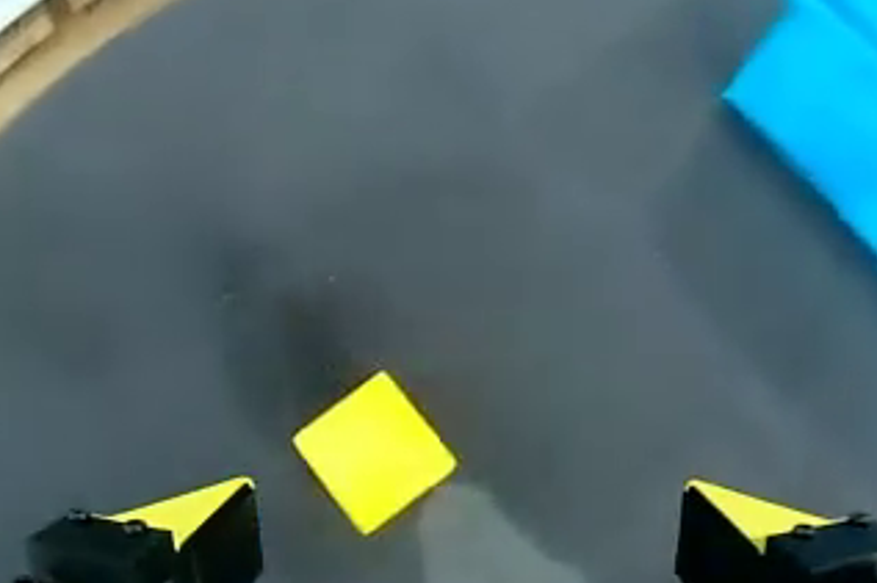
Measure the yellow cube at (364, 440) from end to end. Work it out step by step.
Real size ≈ 3.1 cm
Edge pixels: (337, 405), (411, 501)
Size in pixels = √((411 - 337)² + (501 - 405)²) = 121 px
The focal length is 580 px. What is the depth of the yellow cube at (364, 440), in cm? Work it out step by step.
Depth = focal length × real size / size in pixels = 580 × 3.1 / 121 = 14.9 cm
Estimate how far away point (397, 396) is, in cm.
14.5
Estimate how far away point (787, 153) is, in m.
0.219
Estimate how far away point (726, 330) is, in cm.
19.6
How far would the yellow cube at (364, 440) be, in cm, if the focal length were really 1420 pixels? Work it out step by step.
Depth = focal length × real size / size in pixels = 1420 × 3.1 / 121 = 36.4 cm
